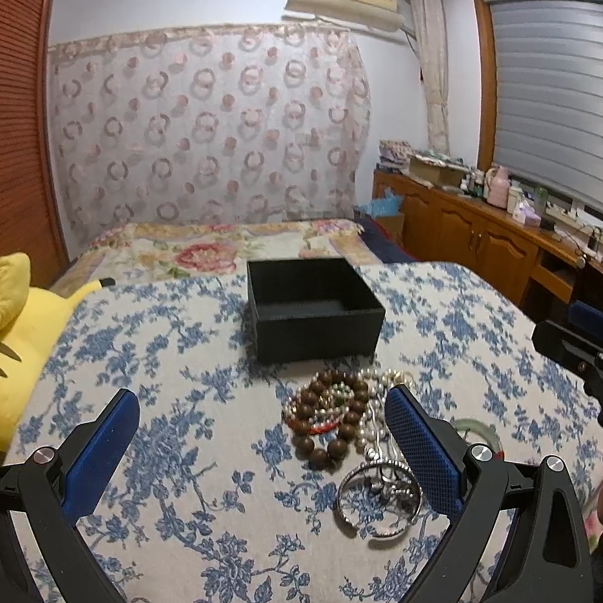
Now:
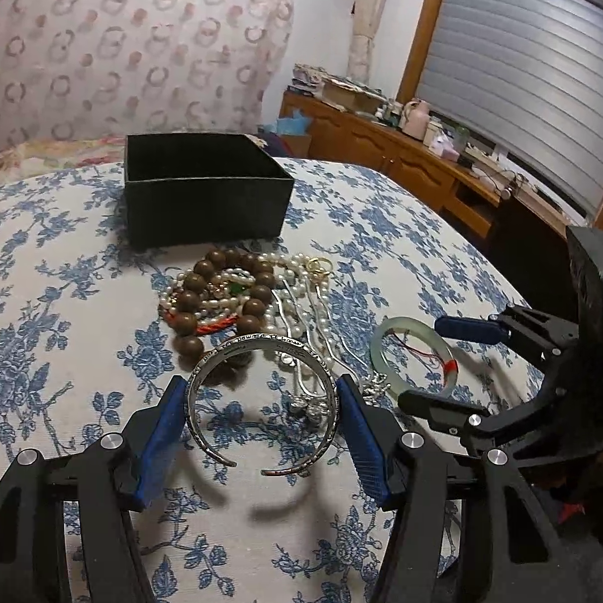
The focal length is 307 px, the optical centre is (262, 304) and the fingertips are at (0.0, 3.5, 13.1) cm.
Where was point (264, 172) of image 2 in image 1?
[363, 303]
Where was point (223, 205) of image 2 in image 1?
[331, 334]
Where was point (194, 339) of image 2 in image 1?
[307, 439]
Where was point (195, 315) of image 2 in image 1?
[309, 420]
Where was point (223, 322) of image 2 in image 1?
[329, 426]
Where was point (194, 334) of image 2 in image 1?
[308, 435]
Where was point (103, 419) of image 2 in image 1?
[239, 488]
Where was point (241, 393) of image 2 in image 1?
[337, 476]
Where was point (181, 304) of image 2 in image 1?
[300, 414]
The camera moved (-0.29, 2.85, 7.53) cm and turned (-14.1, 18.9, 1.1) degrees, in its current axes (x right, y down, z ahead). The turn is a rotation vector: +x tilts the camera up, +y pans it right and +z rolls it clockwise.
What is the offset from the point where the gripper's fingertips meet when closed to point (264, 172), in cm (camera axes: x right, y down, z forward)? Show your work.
In image 1: (363, 303)
Lens distortion: too large to triangulate
Depth by eye: about 26.6 cm
Right of the camera: about 0.2 cm
Down from the camera: about -12.2 cm
From the fingertips = (right, down, depth) - fingertips = (0.2, -12.2, 26.6) - (0.0, 3.5, 13.1) = (0.2, -15.7, 13.5) cm
If I closed now, would that point be between the fingertips? no
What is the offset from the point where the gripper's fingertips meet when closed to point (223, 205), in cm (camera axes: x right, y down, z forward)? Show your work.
In image 1: (331, 334)
Lens distortion: too large to triangulate
Depth by eye: about 21.7 cm
Right of the camera: about -2.9 cm
Down from the camera: about -7.3 cm
From the fingertips = (right, down, depth) - fingertips = (-2.9, -7.3, 21.7) - (0.0, 3.5, 13.1) = (-2.9, -10.8, 8.6) cm
If I closed now, would that point be between the fingertips? no
